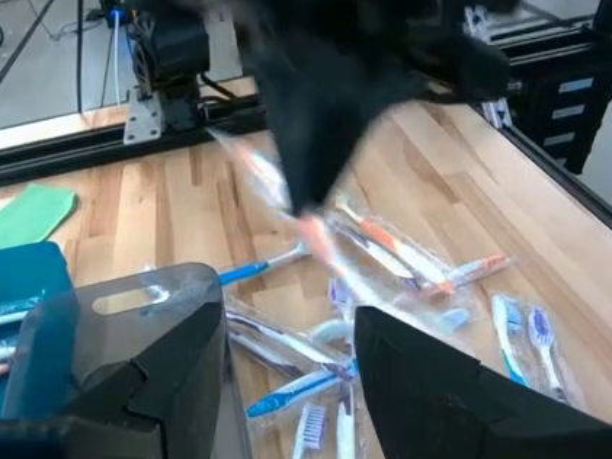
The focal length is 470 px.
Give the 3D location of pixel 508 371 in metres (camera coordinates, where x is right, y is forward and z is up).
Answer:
(0.136, 0.337, -0.097)

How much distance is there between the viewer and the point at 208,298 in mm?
338

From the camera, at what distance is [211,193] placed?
0.53 metres

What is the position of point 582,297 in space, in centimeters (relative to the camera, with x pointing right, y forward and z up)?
(21.0, 38.7, -5.2)

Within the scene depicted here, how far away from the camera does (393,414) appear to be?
87mm

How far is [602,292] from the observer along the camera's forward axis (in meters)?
0.39

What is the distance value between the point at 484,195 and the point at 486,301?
140 millimetres

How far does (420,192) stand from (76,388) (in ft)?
1.21

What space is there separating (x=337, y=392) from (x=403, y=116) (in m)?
0.40

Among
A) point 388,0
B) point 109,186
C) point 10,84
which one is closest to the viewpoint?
point 388,0

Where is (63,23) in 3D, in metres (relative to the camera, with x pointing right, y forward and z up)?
(-2.169, 3.990, 1.845)

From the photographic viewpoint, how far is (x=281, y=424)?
314 millimetres

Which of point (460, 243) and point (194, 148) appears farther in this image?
point (194, 148)

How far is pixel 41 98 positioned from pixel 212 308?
3.40 meters

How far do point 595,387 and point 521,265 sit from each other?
114 millimetres

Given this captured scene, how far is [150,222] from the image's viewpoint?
49.7 cm

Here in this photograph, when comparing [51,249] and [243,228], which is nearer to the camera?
[51,249]

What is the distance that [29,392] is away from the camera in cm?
27.6

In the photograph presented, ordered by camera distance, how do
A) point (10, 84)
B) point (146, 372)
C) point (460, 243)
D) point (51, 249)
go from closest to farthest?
point (146, 372) < point (51, 249) < point (460, 243) < point (10, 84)

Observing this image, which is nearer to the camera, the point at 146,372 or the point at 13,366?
the point at 146,372

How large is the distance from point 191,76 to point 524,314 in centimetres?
45.1

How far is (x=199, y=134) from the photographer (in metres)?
0.61

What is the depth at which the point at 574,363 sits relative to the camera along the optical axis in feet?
1.12
